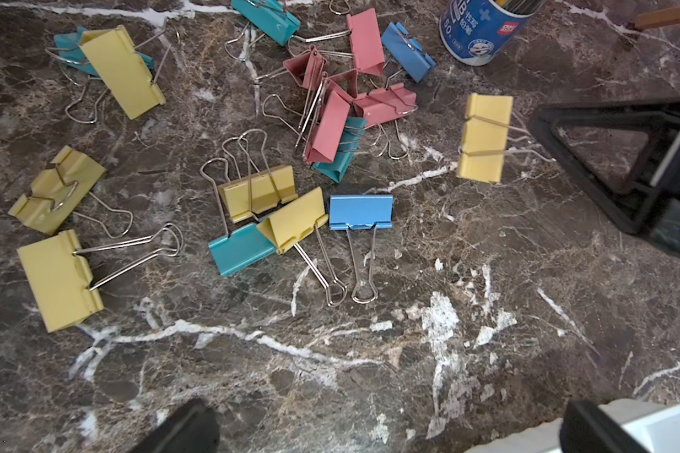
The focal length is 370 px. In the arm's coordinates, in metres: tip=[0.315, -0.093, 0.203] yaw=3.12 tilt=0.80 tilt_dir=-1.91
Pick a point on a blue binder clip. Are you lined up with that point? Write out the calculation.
Blue binder clip: pixel (332, 170)
Spot straight below the gripper: (307, 357)
Offset right in the picture ≈ 0.010 m
Offset up in the picture ≈ 0.133 m
Picture right, in the arm's axes = (cos(yaw), sin(yaw)) = (cos(3.12), sin(3.12)) = (-1.000, 0.022)
Picture up, in the arm's axes = (-sin(yaw), cos(yaw)) = (-0.022, -1.000)
Move = offset right × picture right + offset up × picture up = 0.010 × (-1.000, 0.022) + 0.133 × (-0.022, -1.000) = (-0.013, -0.133) m
New position = tip + move = (0.315, -0.093) + (-0.013, -0.133) = (0.302, -0.226) m
Distance to move = √((-0.013)² + (-0.133)²) = 0.134 m
Lined up (within 0.02 m)? 0.134 ≥ 0.02, so no
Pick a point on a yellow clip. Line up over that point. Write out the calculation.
Yellow clip: pixel (108, 48)
Spot straight below the gripper: (307, 357)
Offset right in the picture ≈ -0.137 m
Offset up in the picture ≈ 0.176 m
Picture right, in the arm's axes = (cos(yaw), sin(yaw)) = (cos(3.12), sin(3.12)) = (-1.000, 0.022)
Picture up, in the arm's axes = (-sin(yaw), cos(yaw)) = (-0.022, -1.000)
Move = offset right × picture right + offset up × picture up = -0.137 × (-1.000, 0.022) + 0.176 × (-0.022, -1.000) = (0.133, -0.179) m
New position = tip + move = (0.315, -0.093) + (0.133, -0.179) = (0.448, -0.272) m
Distance to move = √(0.133² + (-0.179)²) = 0.223 m
Lined up to begin with (within 0.02 m)? 0.223 ≥ 0.02, so no
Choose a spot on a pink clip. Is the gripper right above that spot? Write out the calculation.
Pink clip: pixel (365, 39)
Spot straight below the gripper: (307, 357)
Offset right in the picture ≈ 0.032 m
Offset up in the picture ≈ 0.245 m
Picture right, in the arm's axes = (cos(yaw), sin(yaw)) = (cos(3.12), sin(3.12)) = (-1.000, 0.022)
Picture up, in the arm's axes = (-sin(yaw), cos(yaw)) = (-0.022, -1.000)
Move = offset right × picture right + offset up × picture up = 0.032 × (-1.000, 0.022) + 0.245 × (-0.022, -1.000) = (-0.037, -0.244) m
New position = tip + move = (0.315, -0.093) + (-0.037, -0.244) = (0.278, -0.337) m
Distance to move = √((-0.037)² + (-0.244)²) = 0.247 m
Lined up (within 0.02 m)? 0.247 ≥ 0.02, so no
